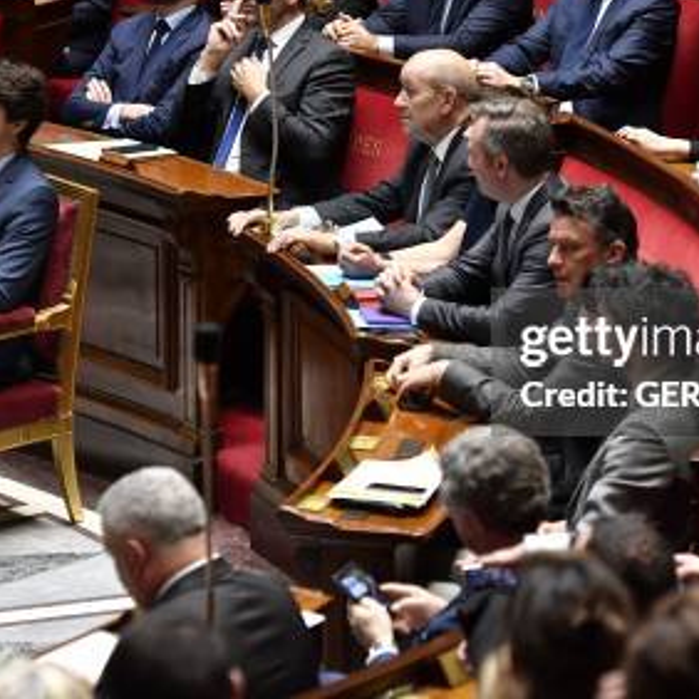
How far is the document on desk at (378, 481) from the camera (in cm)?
785.9
